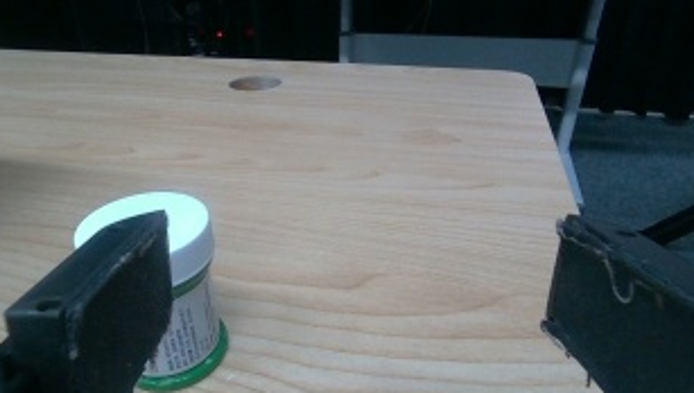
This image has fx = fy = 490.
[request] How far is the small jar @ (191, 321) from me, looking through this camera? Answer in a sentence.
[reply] I'd say 15.0cm.
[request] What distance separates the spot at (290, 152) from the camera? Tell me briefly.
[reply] Approximately 31.9cm.
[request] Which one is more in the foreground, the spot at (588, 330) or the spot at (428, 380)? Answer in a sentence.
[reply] It looks like the spot at (588, 330) is nearer.
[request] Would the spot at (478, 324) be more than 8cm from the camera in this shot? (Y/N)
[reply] Y
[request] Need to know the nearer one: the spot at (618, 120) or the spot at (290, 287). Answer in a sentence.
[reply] The spot at (290, 287) is closer to the camera.
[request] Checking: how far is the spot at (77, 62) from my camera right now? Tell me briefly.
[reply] About 53.4cm.
